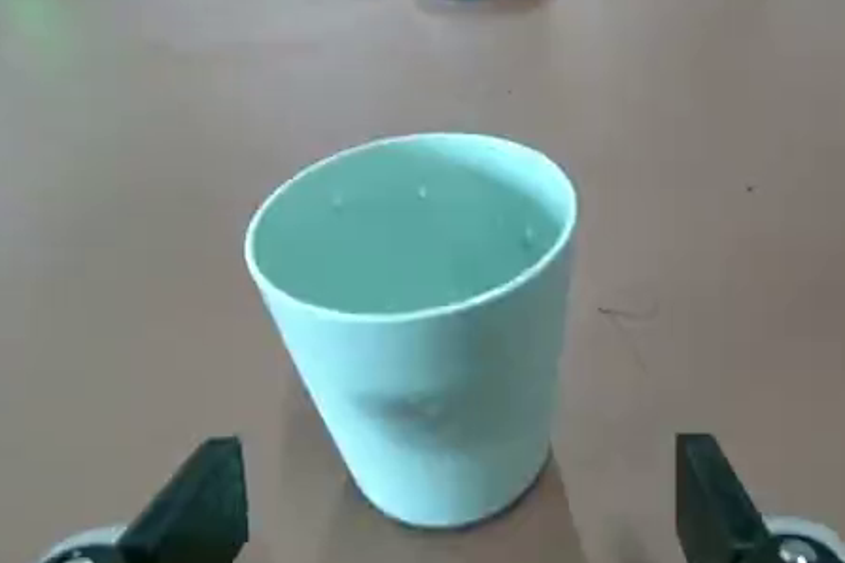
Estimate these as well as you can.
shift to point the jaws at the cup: 0.3 inches to the left and 1.2 inches up
